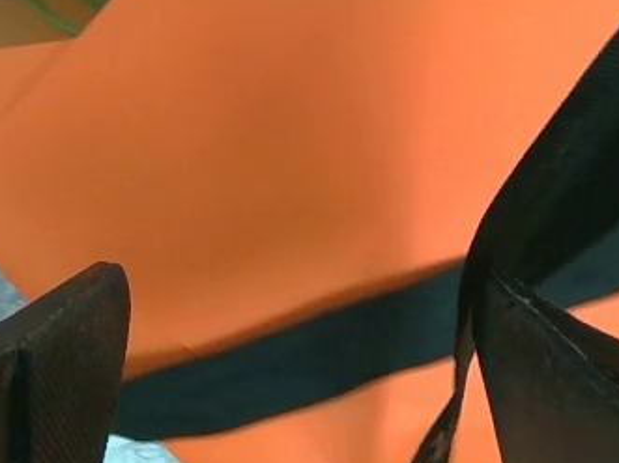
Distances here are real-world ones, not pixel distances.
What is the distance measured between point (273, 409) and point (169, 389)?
0.029m

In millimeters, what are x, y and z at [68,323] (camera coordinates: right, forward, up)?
(-37, 113, -14)

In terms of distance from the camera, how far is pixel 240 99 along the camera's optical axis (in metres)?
0.183

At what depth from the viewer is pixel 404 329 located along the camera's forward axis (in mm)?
195

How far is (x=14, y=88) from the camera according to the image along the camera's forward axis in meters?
0.183

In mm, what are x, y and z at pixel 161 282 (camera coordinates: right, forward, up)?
(-39, 194, -13)

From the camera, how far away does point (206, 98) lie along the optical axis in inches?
7.16

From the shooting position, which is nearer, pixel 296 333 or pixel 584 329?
pixel 584 329

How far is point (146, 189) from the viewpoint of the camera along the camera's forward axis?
187mm

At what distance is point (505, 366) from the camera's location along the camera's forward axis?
4.93 inches

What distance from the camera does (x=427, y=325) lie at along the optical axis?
19.5 cm

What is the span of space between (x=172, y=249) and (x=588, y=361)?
0.120 metres

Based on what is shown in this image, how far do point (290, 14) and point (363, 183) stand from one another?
0.154ft

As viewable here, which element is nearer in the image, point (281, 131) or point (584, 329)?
point (584, 329)

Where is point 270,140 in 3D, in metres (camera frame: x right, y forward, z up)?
(-0.010, 0.185, 0.023)

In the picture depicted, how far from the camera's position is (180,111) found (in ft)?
0.598

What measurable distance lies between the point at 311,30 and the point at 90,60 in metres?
0.055

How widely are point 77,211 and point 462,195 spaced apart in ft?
0.330

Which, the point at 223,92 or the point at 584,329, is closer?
the point at 584,329

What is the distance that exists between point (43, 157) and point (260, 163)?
56 mm

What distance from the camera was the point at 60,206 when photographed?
189mm
